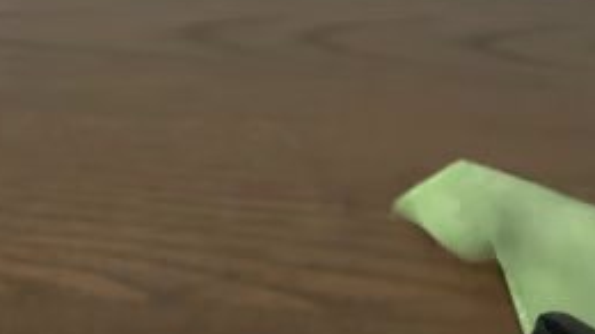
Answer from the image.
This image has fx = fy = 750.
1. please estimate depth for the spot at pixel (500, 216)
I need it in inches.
14.6 in
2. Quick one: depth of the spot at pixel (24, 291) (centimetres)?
32.0 cm
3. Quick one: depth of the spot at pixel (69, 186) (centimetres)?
38.0 cm
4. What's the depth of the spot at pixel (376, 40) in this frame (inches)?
21.2 in
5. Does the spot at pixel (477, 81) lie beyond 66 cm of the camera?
Nope
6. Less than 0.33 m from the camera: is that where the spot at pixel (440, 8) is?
Nope
